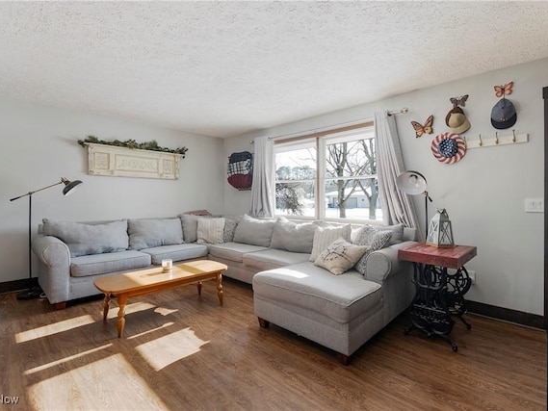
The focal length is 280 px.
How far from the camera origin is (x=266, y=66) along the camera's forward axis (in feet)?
8.41

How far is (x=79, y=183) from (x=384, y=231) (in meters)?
3.34

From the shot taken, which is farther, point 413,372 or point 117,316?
point 117,316

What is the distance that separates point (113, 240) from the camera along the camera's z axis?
3582 mm

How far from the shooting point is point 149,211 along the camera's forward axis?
4.54 metres

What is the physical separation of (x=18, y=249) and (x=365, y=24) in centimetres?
442

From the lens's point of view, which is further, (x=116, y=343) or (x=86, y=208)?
(x=86, y=208)

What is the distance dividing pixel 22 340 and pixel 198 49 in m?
2.69

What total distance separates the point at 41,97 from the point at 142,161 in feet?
4.58

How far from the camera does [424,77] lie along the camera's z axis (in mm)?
2798

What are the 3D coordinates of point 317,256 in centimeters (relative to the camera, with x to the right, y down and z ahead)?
(45, 53, 294)

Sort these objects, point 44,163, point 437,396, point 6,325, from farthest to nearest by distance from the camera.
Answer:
point 44,163, point 6,325, point 437,396

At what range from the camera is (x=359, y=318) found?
201 centimetres

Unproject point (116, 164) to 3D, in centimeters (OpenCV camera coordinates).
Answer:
(-230, -60, 414)

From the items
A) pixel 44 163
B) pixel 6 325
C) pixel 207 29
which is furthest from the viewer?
pixel 44 163

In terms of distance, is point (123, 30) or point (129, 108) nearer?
point (123, 30)

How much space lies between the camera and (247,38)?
2.09 m

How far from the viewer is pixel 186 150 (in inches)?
192

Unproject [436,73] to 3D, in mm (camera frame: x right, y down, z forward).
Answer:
(1547, -1254, 2712)

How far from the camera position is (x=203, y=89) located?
10.1 feet

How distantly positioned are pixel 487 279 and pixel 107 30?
12.5ft

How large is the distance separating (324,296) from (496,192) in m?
2.01

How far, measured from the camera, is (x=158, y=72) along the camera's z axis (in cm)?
267
